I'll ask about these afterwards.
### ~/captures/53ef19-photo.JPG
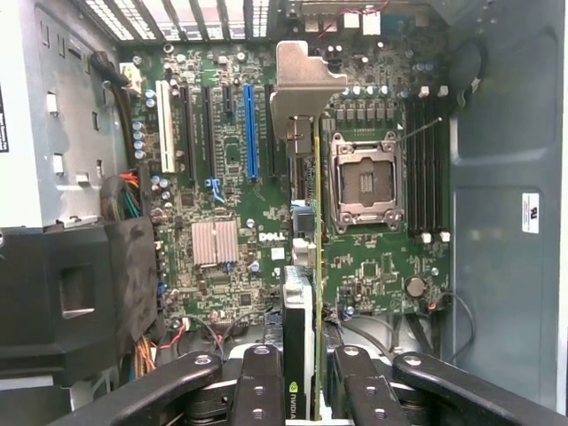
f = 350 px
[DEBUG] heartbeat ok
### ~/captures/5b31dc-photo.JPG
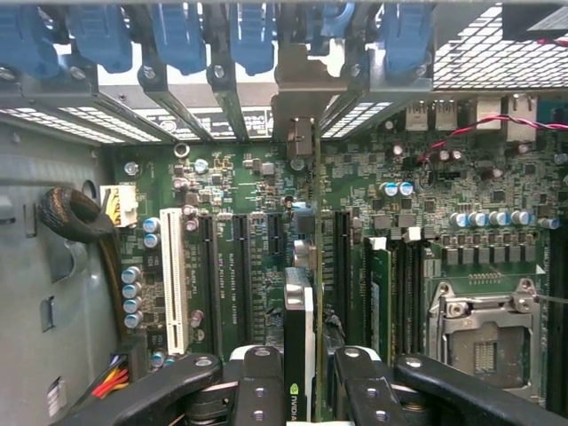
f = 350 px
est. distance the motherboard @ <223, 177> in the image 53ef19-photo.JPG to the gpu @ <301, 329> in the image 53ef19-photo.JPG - 249 millimetres
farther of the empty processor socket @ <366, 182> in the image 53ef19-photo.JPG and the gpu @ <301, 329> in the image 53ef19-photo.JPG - The empty processor socket
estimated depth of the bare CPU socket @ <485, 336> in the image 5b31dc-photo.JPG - 226 millimetres
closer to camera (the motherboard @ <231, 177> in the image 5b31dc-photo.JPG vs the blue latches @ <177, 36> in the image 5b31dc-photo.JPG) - The blue latches
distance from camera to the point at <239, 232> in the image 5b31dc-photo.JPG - 213 millimetres
